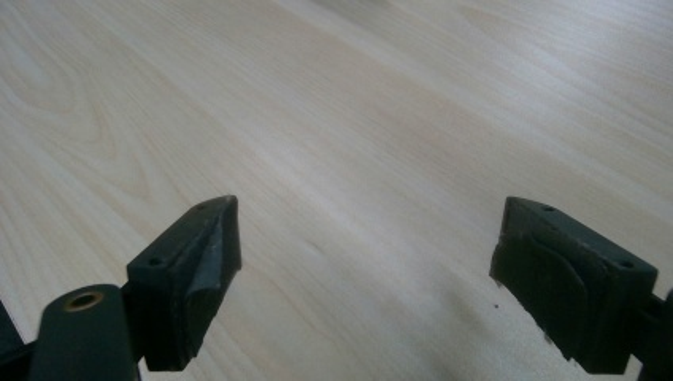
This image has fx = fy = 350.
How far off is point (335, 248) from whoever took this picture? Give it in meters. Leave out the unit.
0.134

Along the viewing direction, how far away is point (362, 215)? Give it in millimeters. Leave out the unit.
140

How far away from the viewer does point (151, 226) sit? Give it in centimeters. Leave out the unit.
14.3

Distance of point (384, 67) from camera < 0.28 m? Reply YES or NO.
YES

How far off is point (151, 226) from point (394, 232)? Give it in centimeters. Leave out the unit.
10.0

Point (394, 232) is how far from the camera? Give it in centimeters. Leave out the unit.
13.6

